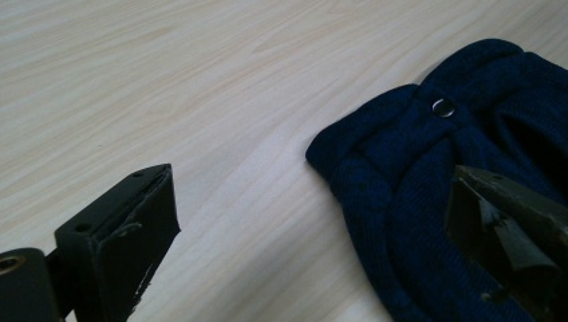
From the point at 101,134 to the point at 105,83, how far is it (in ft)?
0.132

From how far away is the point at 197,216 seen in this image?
6.22 inches

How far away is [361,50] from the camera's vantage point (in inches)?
8.55

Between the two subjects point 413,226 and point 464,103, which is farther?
point 464,103

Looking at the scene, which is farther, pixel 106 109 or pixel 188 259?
pixel 106 109

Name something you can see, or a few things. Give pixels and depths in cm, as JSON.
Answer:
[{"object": "metal snap", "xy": [442, 106], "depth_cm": 16.7}, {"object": "knit", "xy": [402, 175], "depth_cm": 14.8}]

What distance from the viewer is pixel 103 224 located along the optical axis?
6.1 centimetres

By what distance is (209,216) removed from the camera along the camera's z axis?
158 millimetres

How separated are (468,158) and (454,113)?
0.031 metres

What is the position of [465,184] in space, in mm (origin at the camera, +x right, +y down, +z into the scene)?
(51, 7, 82)

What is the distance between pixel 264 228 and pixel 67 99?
0.154 metres

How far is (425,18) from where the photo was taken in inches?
9.30

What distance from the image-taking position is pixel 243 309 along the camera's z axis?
0.140 meters

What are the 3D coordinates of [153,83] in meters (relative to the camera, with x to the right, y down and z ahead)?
(-0.088, -0.052, 0.196)

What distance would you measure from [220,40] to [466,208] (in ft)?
0.642

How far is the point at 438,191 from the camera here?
5.62 inches

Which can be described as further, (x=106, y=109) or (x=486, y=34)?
(x=486, y=34)

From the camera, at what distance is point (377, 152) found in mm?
149
